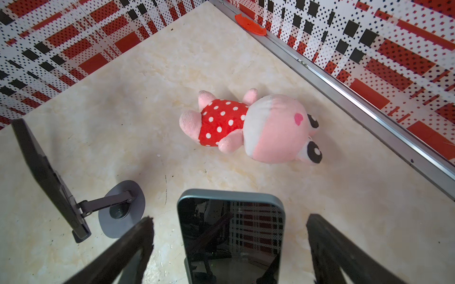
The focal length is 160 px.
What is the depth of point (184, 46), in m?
0.411
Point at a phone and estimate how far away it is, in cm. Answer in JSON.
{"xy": [231, 223], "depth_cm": 10.7}
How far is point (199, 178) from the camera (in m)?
0.277
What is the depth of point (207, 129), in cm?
23.8
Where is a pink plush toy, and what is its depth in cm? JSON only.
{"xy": [270, 124], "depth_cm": 20.1}
